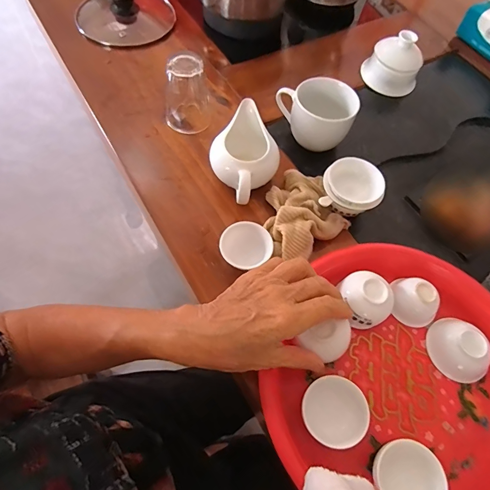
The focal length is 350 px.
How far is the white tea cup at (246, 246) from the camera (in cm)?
37.1
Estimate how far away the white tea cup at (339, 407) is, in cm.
30.3
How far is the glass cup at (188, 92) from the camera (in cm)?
44.4
